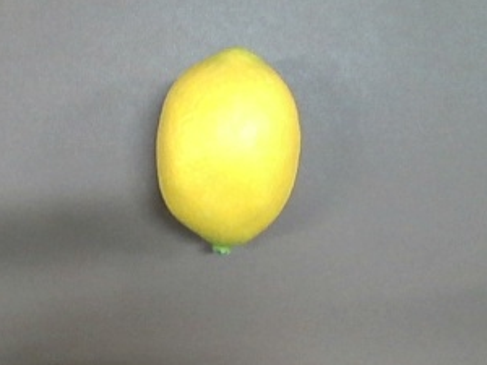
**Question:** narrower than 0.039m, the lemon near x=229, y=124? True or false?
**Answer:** false

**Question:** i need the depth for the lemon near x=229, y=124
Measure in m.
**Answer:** 0.254m

